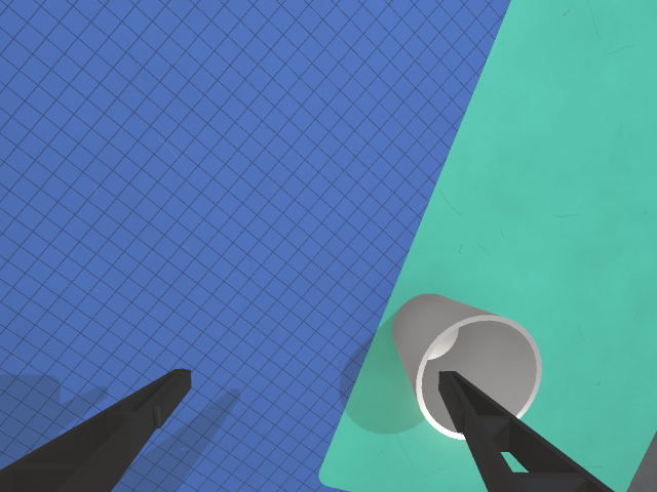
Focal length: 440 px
Give me the depth of the cup seen at [467, 353]. Reply in plain English. The camera is 11.6 inches from the cup seen at [467, 353].
distance camera the spot at [551, 361]
Reply in plain English. It's about 13.0 inches away.
Find the real distance, not the image one, between the cup seen at [467, 353] and the spot at [349, 491]. Reply in plain English. Best guess: 5.3 inches.
How far would I have to move to get from the spot at [82, 1] to the spot at [20, 53] in a straight line? Reply in plain English. Around 1.7 inches, point to point.
how far away is the spot at [82, 1] from the camera in this shot
Reply in plain English. Maybe 9.5 inches.
